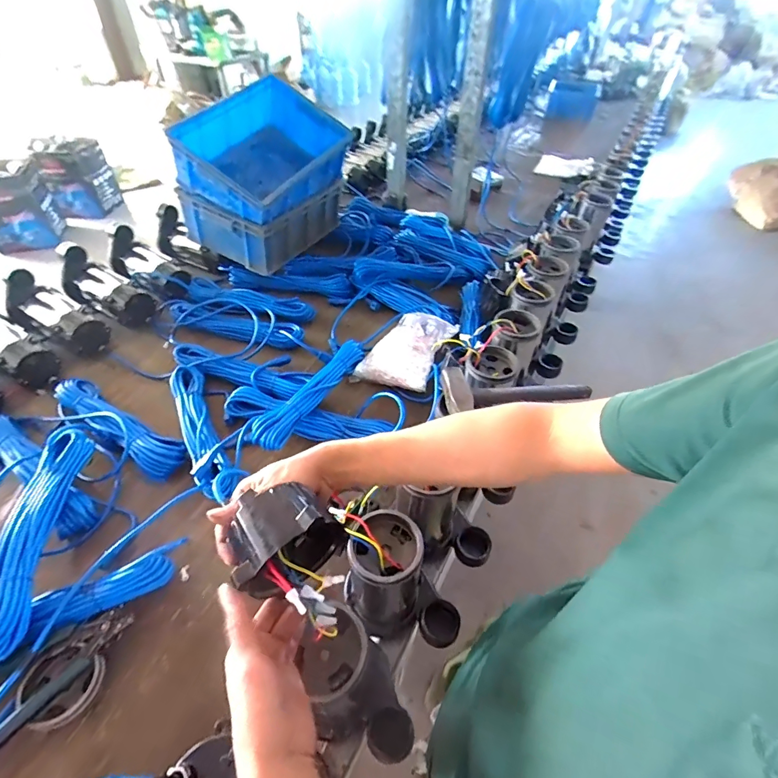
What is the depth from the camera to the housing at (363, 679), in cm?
46.5
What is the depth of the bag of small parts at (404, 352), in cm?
96.3
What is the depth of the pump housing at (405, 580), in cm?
54.8
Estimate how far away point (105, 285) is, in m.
1.022
